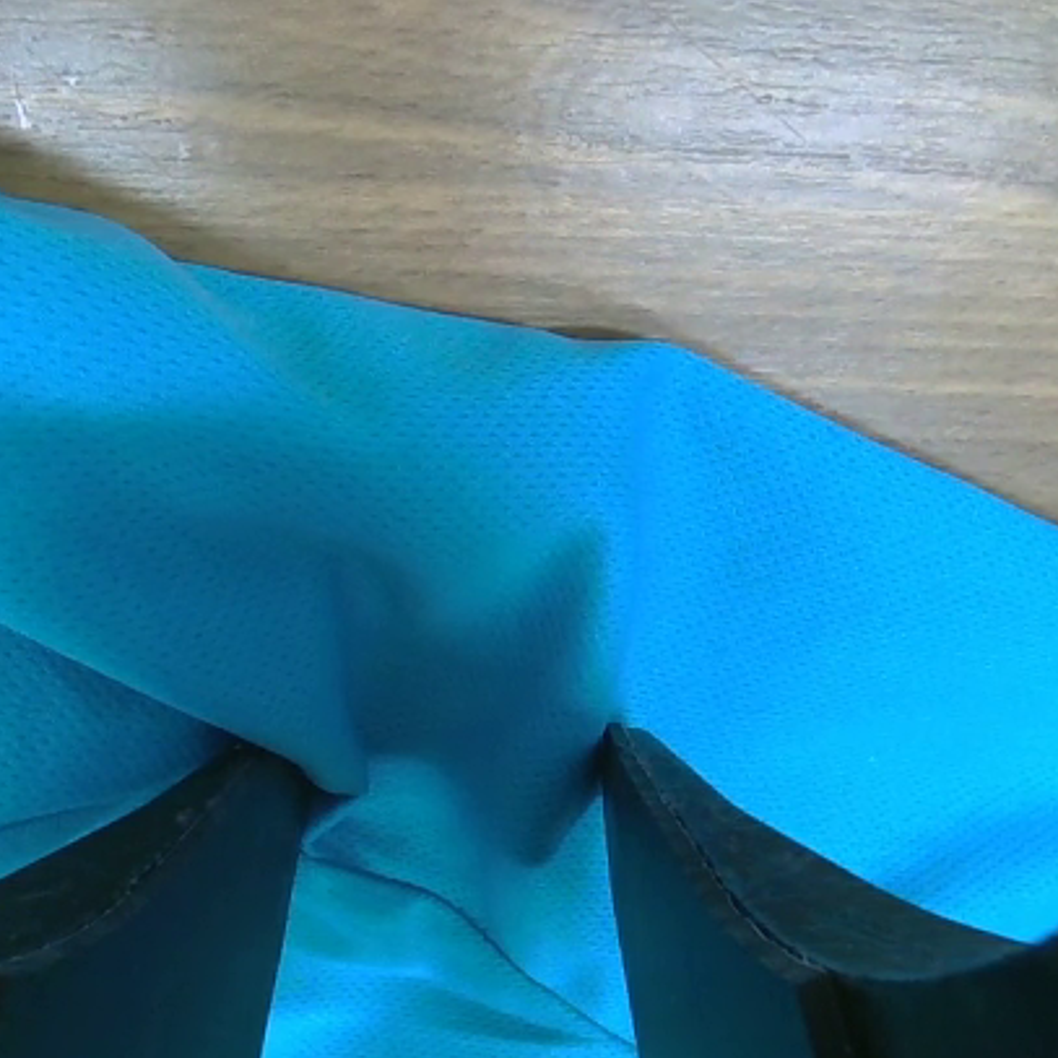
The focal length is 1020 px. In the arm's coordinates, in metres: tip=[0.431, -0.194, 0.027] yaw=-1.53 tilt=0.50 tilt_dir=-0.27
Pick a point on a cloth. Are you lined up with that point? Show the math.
Cloth: pixel (35, 508)
Going straight down, the gripper lands at: (450, 744)
Offset right in the picture ≈ -0.048 m
Offset up in the picture ≈ 0.042 m
Picture right, in the arm's axes = (cos(yaw), sin(yaw)) = (cos(-1.53), sin(-1.53)) = (0.041, -0.999)
Picture up, in the arm's axes = (-sin(yaw), cos(yaw)) = (0.999, 0.041)
Move = offset right × picture right + offset up × picture up = -0.048 × (0.041, -0.999) + 0.042 × (0.999, 0.041) = (0.040, 0.050) m
Target = tip + move = (0.431, -0.194) + (0.040, 0.050) = (0.471, -0.144) m
Length of the move = √(0.040² + 0.050²) = 0.064 m
Lined up (within 0.02 m)? 0.064 ≥ 0.02, so no
